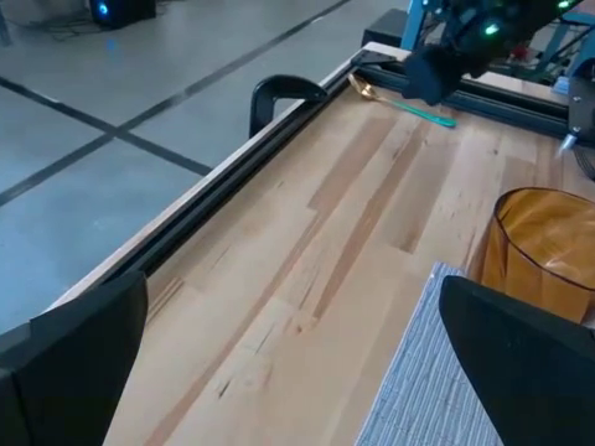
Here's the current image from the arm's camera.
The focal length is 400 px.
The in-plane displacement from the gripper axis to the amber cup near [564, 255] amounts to 0.203 m to the right and 0.061 m down.
